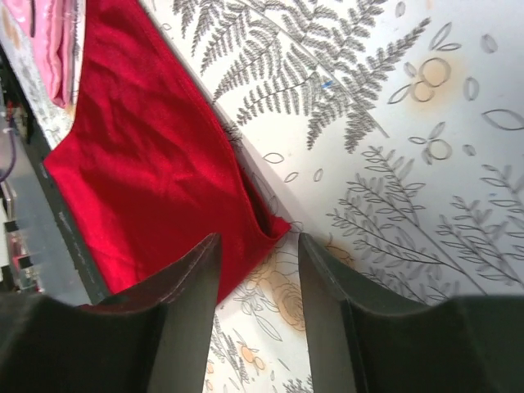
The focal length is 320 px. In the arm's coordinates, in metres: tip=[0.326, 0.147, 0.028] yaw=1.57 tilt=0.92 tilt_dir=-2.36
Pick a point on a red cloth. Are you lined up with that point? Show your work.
Red cloth: pixel (148, 175)
Spot straight below the gripper: (280, 232)
Error right in the image ~ -0.125 m
Error up in the image ~ 0.013 m
Image right, in the arm's axes = (cos(yaw), sin(yaw)) = (cos(1.57), sin(1.57)) = (0.001, 1.000)
Image up, in the arm's axes = (-sin(yaw), cos(yaw)) = (-1.000, 0.001)
Move = error right * image right + error up * image up = -0.125 * (0.001, 1.000) + 0.013 * (-1.000, 0.001) = (-0.013, -0.125) m
New position = tip + move = (0.326, 0.147) + (-0.013, -0.125) = (0.313, 0.022) m
Distance to move = sqrt((-0.013)**2 + (-0.125)**2) = 0.126 m
Lined up (within 0.02 m)? 0.126 >= 0.02, so no
